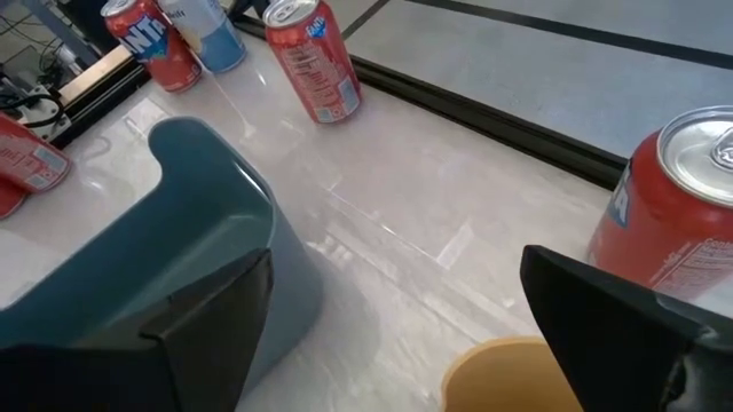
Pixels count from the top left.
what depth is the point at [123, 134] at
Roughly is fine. 53 centimetres
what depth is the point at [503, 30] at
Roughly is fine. 176 centimetres
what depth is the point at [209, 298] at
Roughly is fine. 7 centimetres
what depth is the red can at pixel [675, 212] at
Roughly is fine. 16 centimetres
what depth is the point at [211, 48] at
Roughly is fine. 51 centimetres
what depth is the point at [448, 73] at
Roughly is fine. 171 centimetres
